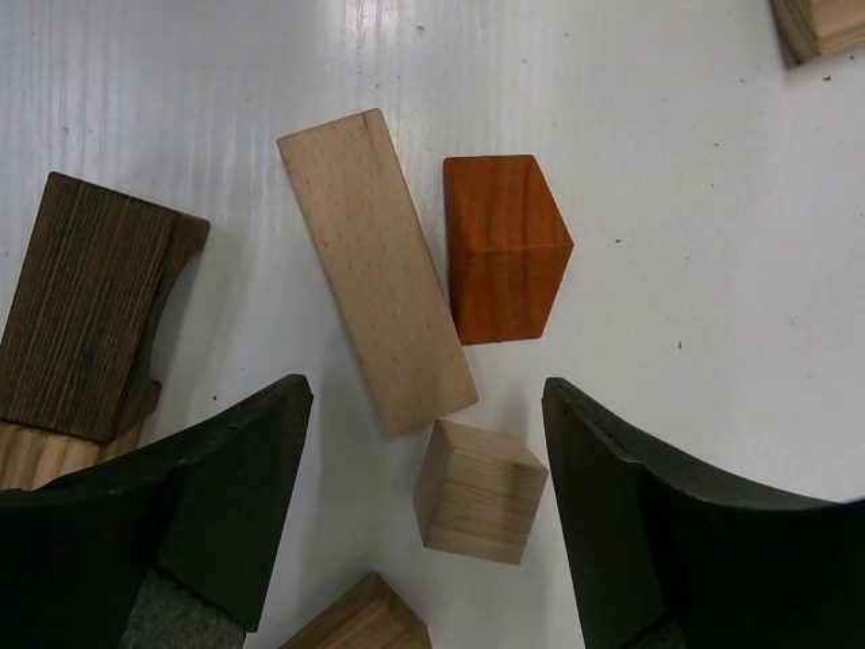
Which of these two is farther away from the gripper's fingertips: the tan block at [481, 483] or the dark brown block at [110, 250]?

dark brown block

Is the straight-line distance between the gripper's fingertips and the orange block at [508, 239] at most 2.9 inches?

yes

